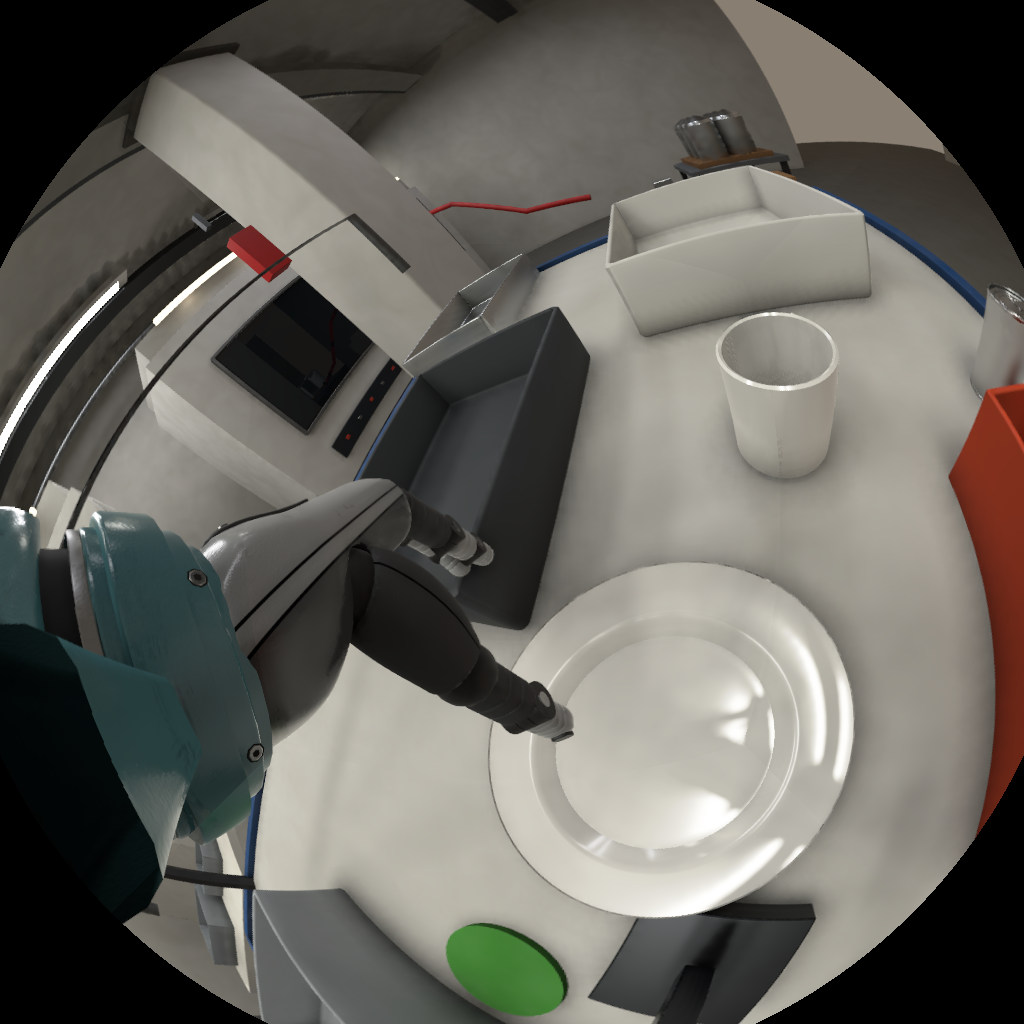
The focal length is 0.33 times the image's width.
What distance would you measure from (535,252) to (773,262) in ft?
20.203

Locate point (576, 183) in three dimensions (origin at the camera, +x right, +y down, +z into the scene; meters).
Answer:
(1.026, -5.227, 3.577)

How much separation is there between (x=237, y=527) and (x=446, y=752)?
0.284 meters

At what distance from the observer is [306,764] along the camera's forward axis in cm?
34.5

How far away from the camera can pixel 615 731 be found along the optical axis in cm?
18.3

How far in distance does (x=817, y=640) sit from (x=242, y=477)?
4297mm

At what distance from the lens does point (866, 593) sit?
12.6 centimetres

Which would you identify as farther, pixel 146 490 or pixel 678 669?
pixel 146 490

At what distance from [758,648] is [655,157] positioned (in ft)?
20.737

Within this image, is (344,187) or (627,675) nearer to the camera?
(627,675)

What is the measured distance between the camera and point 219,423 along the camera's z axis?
2.007m

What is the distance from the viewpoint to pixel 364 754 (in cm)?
29.8

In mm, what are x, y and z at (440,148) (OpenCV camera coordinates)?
(-1184, -6021, 3249)

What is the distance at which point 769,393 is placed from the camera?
5.75 inches

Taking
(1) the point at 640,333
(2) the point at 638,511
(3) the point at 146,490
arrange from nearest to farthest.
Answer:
(2) the point at 638,511 → (1) the point at 640,333 → (3) the point at 146,490

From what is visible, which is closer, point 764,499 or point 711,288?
point 764,499

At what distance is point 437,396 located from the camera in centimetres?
55.9

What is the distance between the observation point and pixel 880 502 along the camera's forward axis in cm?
13.8

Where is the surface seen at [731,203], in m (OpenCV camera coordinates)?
(0.450, -0.633, 0.388)

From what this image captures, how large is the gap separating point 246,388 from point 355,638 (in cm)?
323.3

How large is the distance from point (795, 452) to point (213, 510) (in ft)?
18.165

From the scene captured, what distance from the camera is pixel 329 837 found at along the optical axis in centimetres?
25.0

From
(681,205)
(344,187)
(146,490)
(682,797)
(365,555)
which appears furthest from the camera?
(146,490)
